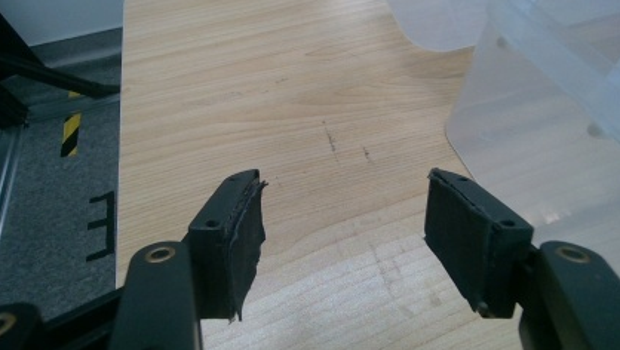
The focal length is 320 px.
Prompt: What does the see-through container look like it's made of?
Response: Translucent plastic

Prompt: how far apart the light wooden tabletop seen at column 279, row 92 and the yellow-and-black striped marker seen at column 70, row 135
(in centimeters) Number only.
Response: 109.0

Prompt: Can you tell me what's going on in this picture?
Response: Two black gripper fingers are held open above a light wood-grain table with translucent containers at the right and a grey floor visible at the left.

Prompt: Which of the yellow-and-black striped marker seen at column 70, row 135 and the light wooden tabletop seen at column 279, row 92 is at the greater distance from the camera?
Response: yellow-and-black striped marker

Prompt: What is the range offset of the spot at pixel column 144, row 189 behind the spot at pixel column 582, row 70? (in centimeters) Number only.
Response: 9.9

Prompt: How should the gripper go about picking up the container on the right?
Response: Pinch one of its thin walls near the rim and lift gently so it doesn't flex or tip.

